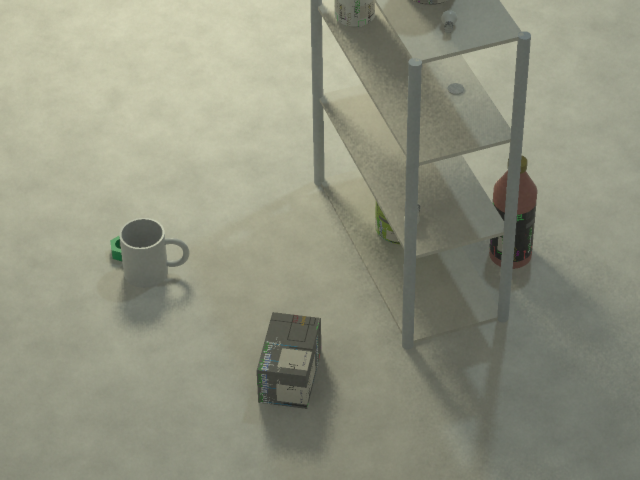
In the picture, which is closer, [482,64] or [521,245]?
[521,245]

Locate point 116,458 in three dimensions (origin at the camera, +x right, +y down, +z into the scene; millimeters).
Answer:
(-294, 315, 2787)

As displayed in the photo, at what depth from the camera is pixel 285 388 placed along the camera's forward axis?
2.825 meters

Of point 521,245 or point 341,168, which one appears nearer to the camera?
point 521,245

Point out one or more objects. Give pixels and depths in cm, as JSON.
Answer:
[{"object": "mug", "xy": [147, 252], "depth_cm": 298.1}]

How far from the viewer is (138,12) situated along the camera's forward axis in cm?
354.0

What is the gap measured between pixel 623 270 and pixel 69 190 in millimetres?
915

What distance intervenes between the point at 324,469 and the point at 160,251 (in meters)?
0.463

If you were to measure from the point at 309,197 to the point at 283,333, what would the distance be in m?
0.381

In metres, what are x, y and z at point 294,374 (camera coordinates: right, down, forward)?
(-0.037, 0.195, 2.802)

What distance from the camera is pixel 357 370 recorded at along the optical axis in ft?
9.524

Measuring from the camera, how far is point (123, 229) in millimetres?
3009

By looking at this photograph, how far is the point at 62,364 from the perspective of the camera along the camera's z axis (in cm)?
292.0

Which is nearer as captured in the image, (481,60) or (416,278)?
(416,278)

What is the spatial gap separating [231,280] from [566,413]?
0.574m

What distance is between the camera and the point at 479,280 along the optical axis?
9.929ft

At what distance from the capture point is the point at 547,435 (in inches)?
110.52

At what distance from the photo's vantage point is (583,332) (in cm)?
295.3
